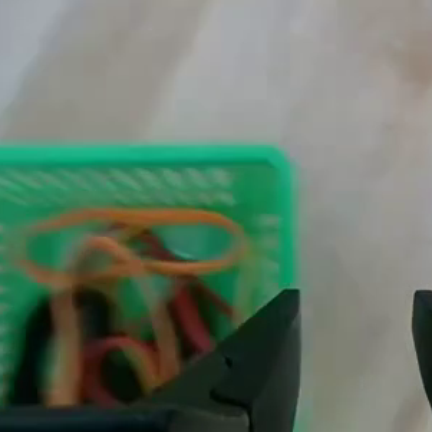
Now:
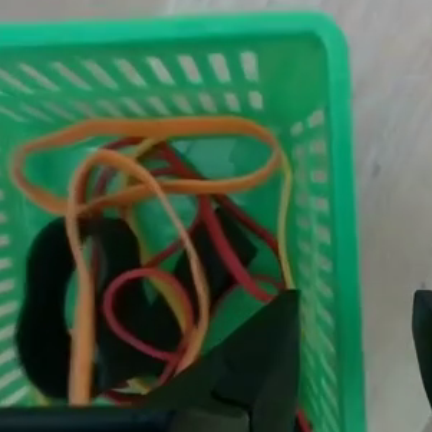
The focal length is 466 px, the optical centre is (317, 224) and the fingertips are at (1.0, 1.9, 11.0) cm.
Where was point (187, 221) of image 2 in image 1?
[161, 297]
